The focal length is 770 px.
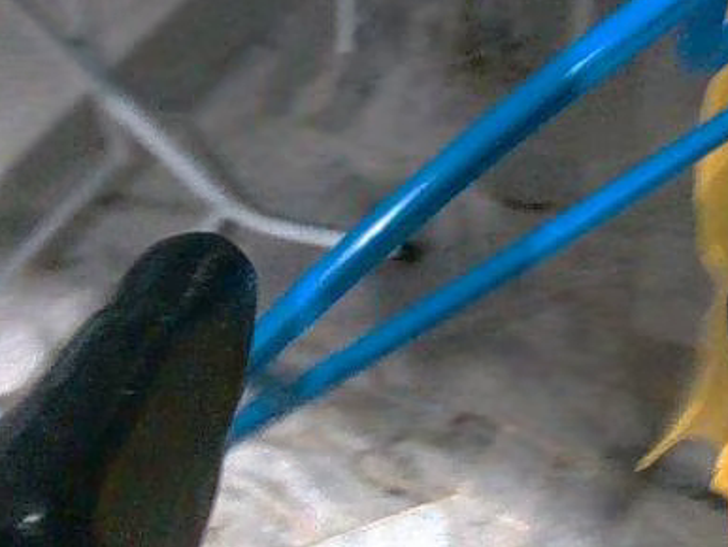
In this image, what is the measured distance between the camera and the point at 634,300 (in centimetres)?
84.9

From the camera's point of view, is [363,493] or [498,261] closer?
[498,261]

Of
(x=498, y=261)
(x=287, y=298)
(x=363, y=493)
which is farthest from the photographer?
(x=363, y=493)

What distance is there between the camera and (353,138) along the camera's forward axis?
3.582 feet

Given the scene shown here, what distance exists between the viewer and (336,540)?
0.769m

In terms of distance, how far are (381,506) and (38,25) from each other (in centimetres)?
57.8

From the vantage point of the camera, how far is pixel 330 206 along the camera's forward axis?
1.015 m

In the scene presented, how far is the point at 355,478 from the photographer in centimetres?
80.2

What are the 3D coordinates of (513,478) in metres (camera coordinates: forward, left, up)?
(0.764, -0.152, -0.206)

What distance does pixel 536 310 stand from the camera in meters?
0.868

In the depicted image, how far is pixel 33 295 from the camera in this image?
1.056 m

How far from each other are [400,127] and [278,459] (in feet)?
1.635

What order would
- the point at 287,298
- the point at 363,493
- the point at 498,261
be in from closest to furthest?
the point at 287,298, the point at 498,261, the point at 363,493

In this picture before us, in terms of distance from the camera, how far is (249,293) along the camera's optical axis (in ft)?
0.322

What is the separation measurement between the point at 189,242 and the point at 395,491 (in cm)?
72.5

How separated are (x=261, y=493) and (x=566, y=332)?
0.373 meters

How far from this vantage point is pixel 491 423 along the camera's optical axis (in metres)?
0.804

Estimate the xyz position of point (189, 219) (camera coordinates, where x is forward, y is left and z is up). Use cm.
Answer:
(106.6, 23.6, 7.5)

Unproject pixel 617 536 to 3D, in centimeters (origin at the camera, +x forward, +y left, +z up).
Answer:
(70.4, -23.9, -24.8)

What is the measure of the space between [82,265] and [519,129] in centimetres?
102.4
